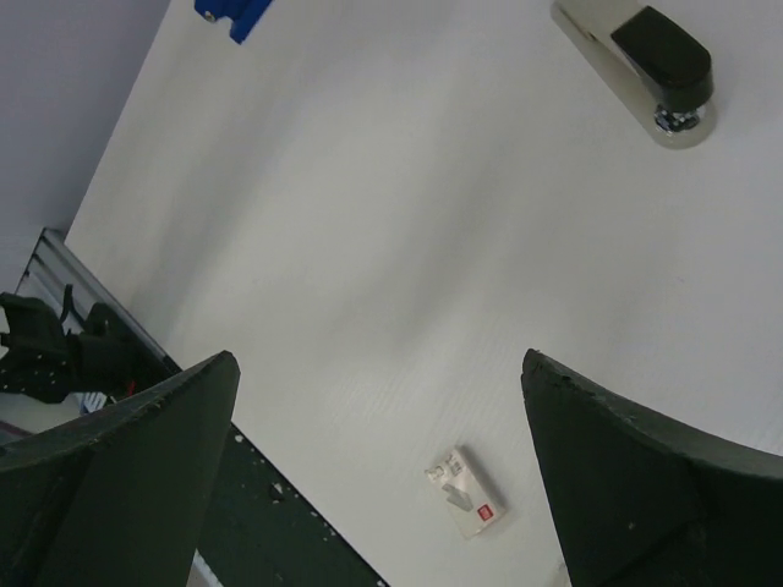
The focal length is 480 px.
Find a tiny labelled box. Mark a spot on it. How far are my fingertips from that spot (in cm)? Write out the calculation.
Where the fingertips would meet: pixel (379, 362), depth ≈ 14.9 cm
Tiny labelled box: pixel (474, 510), depth ≈ 31.8 cm
Ahead = object depth - fingertip depth = 31.8 - 14.9 = 16.9 cm
Right of the fingertips ≈ 5.9 cm
Down from the fingertips ≈ 12.2 cm
Straight-line distance = √(ahead² + right² + down²) = √(16.9² + 5.9² + 12.2²) = 21.7 cm
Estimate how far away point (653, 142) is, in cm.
31.3
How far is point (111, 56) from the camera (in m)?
0.670
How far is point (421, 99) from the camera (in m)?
0.409
